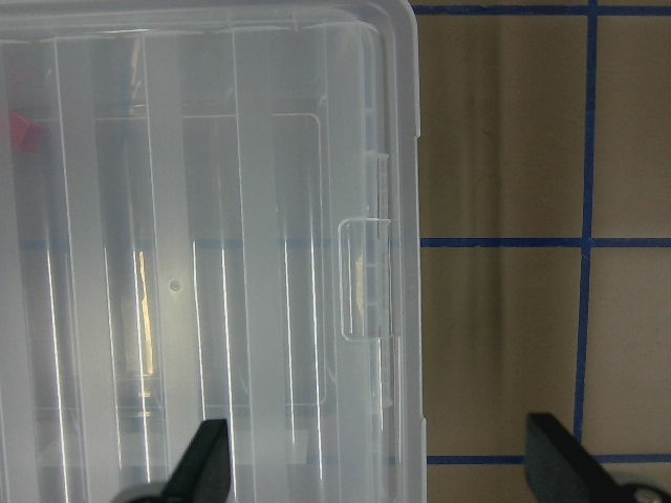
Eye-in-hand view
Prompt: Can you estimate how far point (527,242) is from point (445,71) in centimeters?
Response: 19.8 centimeters

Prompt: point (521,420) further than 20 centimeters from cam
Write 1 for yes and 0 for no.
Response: 1

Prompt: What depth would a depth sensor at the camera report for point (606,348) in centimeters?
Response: 52.6 centimeters

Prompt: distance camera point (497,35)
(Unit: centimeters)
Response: 49.7 centimeters

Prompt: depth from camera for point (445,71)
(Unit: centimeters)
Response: 50.0 centimeters

